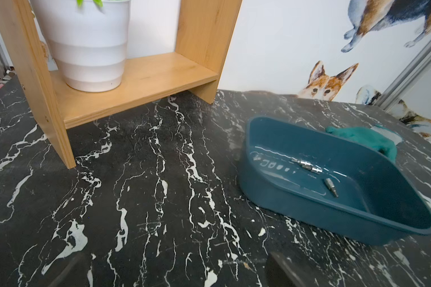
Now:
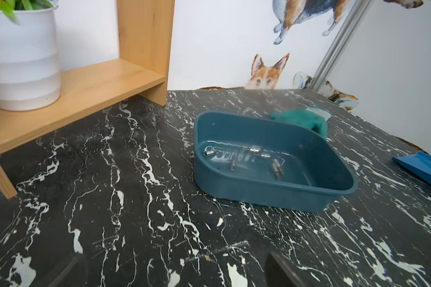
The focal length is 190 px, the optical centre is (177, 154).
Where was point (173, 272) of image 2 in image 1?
[211, 271]
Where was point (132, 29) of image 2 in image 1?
[192, 24]
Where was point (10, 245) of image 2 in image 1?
[68, 210]
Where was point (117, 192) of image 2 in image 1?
[162, 181]
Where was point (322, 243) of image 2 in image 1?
[378, 282]
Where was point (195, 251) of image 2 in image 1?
[234, 256]
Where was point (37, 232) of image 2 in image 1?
[90, 203]
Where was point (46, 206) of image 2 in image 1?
[99, 182]
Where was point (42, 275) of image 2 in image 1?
[92, 244]
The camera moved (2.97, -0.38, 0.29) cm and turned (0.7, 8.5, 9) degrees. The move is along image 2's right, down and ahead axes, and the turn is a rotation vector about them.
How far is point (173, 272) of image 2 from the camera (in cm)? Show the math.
Same point in image 1: (211, 271)
Lens distortion: small, but non-square pixels can throw off triangulation
Depth ~ 21.8 cm
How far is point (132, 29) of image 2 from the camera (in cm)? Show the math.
Same point in image 1: (192, 24)
Lens distortion: small, but non-square pixels can throw off triangulation
Depth ~ 44.2 cm
